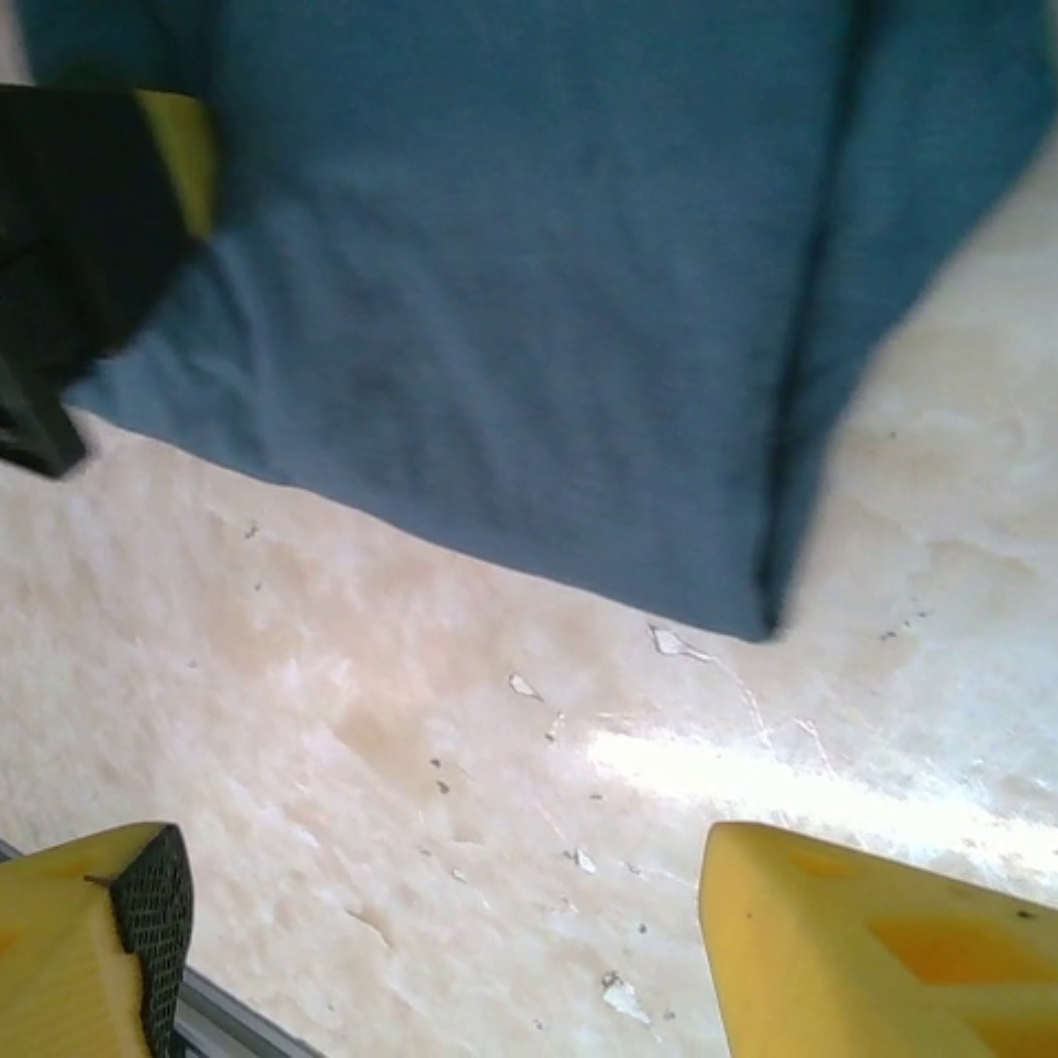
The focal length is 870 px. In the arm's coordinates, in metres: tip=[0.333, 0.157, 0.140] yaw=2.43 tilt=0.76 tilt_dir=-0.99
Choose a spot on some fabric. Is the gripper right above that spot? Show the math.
Fabric: at (543, 292)
Spot straight below the gripper: (846, 586)
Offset right in the picture: about -0.065 m
Offset up in the picture: about 0.062 m
Picture right, in the arm's axes = (cos(yaw), sin(yaw)) = (cos(2.43), sin(2.43)) = (-0.757, 0.653)
Picture up, in the arm's axes = (-sin(yaw), cos(yaw)) = (-0.653, -0.757)
Move = offset right * picture right + offset up * picture up = -0.065 * (-0.757, 0.653) + 0.062 * (-0.653, -0.757) = (0.009, -0.089) m
Target = tip + move = (0.333, 0.157) + (0.009, -0.089) = (0.342, 0.068) m
Distance to move = sqrt(0.009^2 + (-0.089)^2) = 0.089 m
Lined up (within 0.02 m)? 0.089 >= 0.02, so no
